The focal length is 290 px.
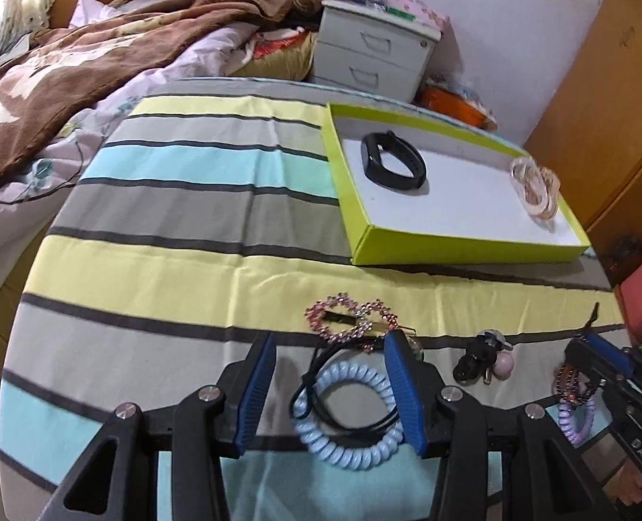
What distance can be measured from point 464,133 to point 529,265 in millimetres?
155

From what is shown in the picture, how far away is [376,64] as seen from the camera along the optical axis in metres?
0.81

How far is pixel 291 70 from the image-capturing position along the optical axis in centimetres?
80.9

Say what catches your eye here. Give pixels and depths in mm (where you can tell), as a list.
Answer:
- pink rhinestone clip (352, 320): 151 mm
- light blue coil hair tie (348, 415)
- tray (466, 251): 174 mm

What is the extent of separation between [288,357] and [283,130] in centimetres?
19.7

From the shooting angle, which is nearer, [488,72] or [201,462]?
[201,462]

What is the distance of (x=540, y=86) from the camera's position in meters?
0.90

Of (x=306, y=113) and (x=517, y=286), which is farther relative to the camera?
(x=306, y=113)

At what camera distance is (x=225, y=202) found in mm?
182

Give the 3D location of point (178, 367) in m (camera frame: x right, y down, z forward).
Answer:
(-0.068, 0.050, 0.120)

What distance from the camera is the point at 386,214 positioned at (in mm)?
202

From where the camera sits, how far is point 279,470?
0.338 feet

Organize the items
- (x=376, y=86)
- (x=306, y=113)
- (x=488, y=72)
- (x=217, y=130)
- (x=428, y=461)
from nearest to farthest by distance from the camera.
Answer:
1. (x=428, y=461)
2. (x=217, y=130)
3. (x=306, y=113)
4. (x=376, y=86)
5. (x=488, y=72)

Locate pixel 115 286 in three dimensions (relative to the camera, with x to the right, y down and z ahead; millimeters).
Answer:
(-115, 14, 133)

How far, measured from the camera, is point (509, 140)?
46.30 inches

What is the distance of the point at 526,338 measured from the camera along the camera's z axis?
16.9 cm

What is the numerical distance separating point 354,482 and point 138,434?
0.318 ft

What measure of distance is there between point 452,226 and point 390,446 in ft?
0.55
